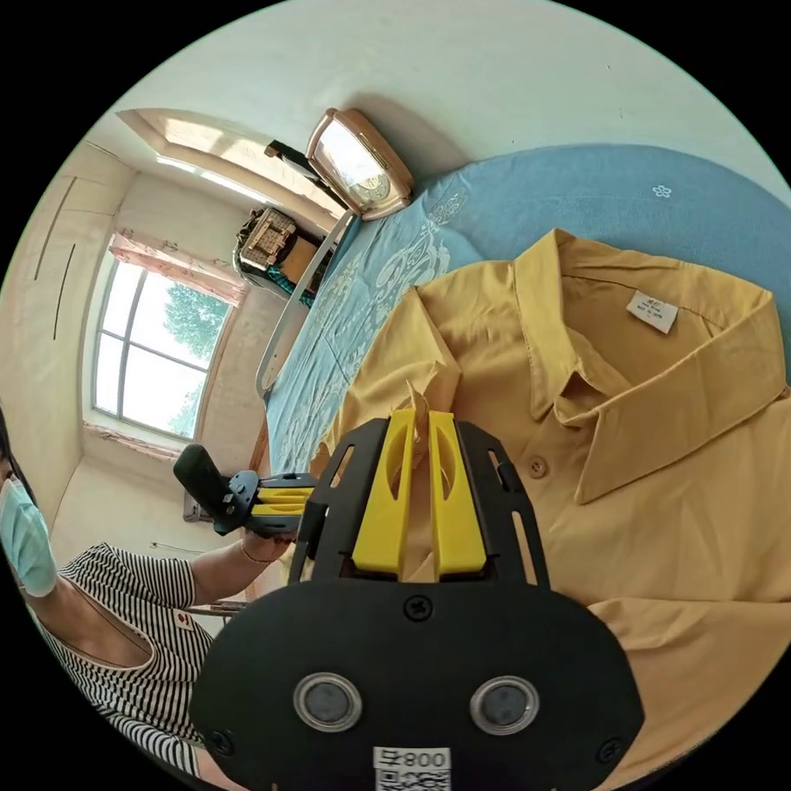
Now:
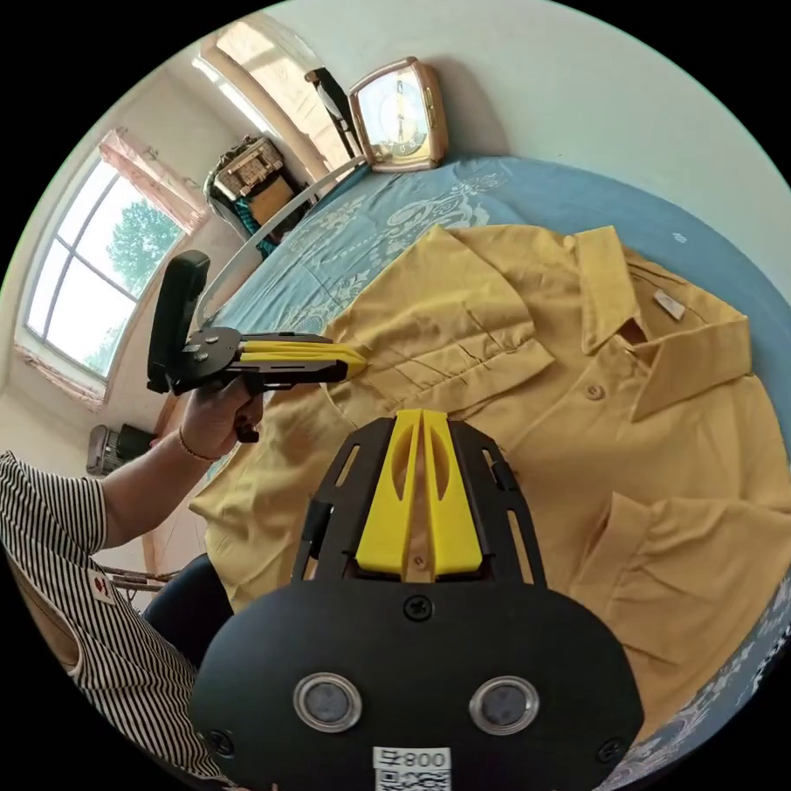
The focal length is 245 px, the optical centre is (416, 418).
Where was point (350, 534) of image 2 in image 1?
on the gripper
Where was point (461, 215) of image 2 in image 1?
[428, 261]
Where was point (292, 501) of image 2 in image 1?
hidden
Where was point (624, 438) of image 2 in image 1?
[563, 525]
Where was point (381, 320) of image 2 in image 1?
[369, 404]
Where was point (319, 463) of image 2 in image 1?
hidden
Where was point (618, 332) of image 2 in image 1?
[569, 385]
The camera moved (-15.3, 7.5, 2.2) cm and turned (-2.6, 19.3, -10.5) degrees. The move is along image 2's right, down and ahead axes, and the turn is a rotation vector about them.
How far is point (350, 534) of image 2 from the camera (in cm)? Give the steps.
Match in image 1: it moves with the camera, so can't triangulate
Estimated depth: about 6.4 cm
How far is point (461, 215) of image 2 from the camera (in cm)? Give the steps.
Match in image 1: (428, 261)
Lens distortion: too large to triangulate
Estimated depth: about 40.0 cm
